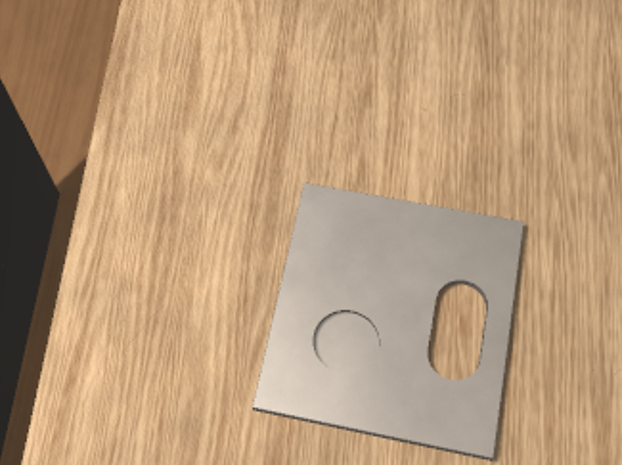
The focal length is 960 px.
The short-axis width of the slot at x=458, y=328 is 3.9 cm.
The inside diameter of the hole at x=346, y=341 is 4.9 cm.
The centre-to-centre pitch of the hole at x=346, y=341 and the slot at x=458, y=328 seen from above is 8.3 cm.
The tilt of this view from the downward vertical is 25°.
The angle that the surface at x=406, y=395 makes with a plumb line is 90°.
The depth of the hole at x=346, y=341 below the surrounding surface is 0.5 cm.
